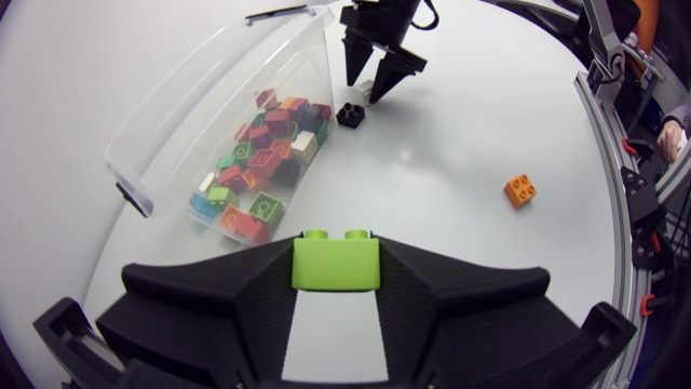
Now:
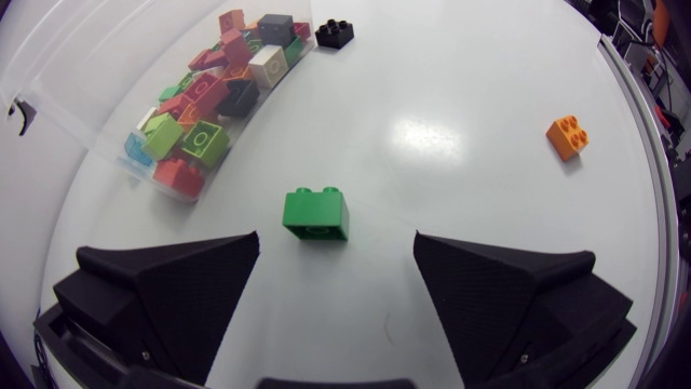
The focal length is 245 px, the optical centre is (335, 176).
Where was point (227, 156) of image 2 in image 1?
[282, 217]
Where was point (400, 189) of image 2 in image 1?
[399, 238]
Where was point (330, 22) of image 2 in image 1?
[347, 105]
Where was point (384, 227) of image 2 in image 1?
hidden
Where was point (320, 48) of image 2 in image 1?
[340, 126]
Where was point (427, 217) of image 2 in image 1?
hidden
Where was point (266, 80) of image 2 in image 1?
[304, 159]
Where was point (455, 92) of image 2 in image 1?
[438, 164]
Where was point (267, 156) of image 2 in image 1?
[312, 216]
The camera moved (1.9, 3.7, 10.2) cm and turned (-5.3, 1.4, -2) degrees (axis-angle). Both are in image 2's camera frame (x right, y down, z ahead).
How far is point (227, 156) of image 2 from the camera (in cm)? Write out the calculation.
In image 1: (282, 217)
Lens distortion: too large to triangulate
Estimated depth ≈ 19.7 cm
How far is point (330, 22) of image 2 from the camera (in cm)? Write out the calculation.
In image 1: (347, 105)
Lens distortion: too large to triangulate
Estimated depth ≈ 24.0 cm
